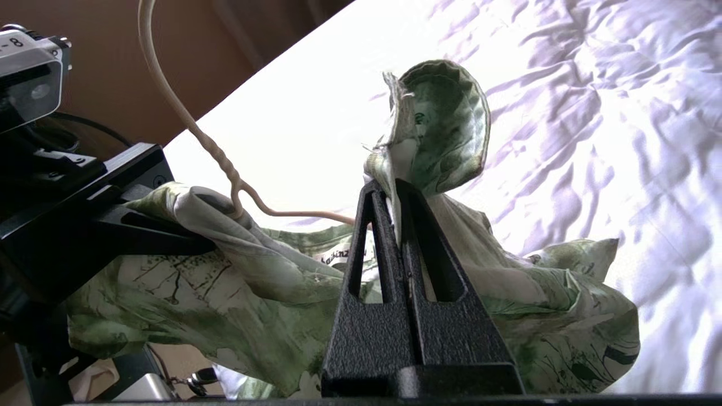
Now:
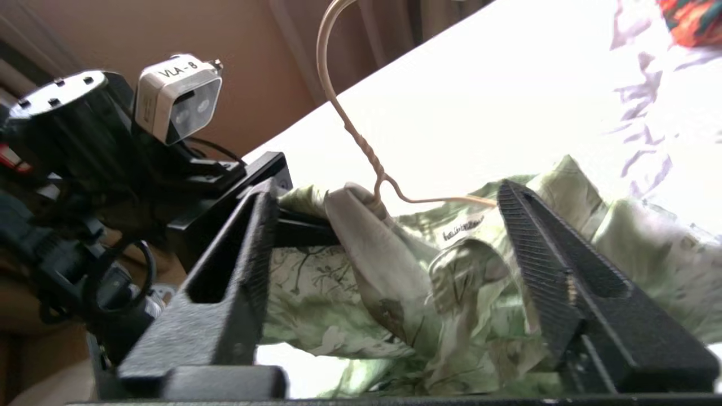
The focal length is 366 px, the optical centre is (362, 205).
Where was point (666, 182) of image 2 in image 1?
[593, 121]
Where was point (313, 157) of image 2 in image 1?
[246, 130]
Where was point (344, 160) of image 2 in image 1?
[279, 130]
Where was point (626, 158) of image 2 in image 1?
[556, 101]
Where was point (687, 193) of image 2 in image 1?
[613, 130]
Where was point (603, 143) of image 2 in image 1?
[534, 88]
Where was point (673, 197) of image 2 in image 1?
[600, 135]
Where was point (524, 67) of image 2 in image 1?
[456, 17]
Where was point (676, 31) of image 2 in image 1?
out of view
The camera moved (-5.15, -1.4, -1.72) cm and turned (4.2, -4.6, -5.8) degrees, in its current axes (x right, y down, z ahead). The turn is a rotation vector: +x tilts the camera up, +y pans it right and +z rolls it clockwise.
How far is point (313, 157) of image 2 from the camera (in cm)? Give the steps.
Match in image 1: (246, 130)
Lens distortion: small
Without the rotation = (246, 130) rotated by (-4.2, 4.6, 5.8) degrees = (285, 149)
Shift in x = 285 - 313 = -28 px
Pixels from centre = 285 - 362 = -77 px
Depth = (focal length * move right - pixels from centre * move ahead) / shift = (366 * (-5.15) - (-77) * (-1.72)) / (-28) = (-1884.9 - 132.44) / (-28) = -2017.34 / (-28) = 72.0 cm
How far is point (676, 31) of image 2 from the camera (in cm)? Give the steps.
Match in image 1: out of view, so can't triangulate
Depth ≈ 64.4 cm
